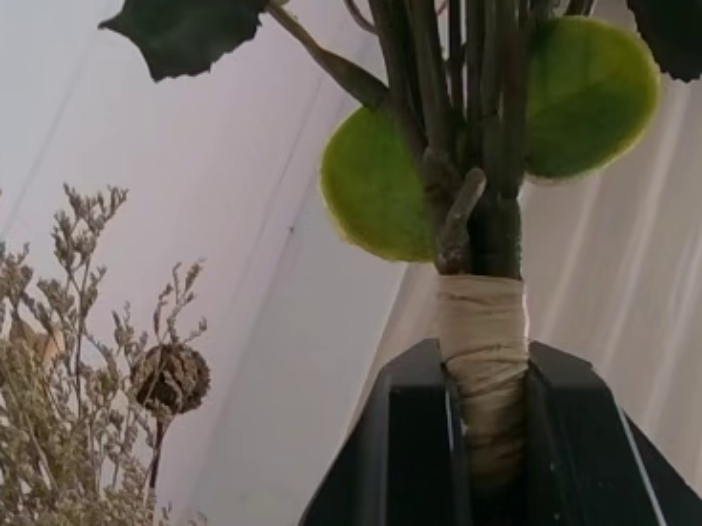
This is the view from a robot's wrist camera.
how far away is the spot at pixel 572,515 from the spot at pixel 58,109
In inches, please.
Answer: Just about 34.9in.
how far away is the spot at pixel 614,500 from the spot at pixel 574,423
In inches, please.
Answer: Just about 0.4in.
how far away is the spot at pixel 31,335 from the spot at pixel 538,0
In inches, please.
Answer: Just about 7.1in.
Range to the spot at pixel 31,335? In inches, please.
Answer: Approximately 8.9in.
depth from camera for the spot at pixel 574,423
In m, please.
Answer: I'd say 0.072m.
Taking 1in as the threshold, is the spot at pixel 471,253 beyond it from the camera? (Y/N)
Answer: Y
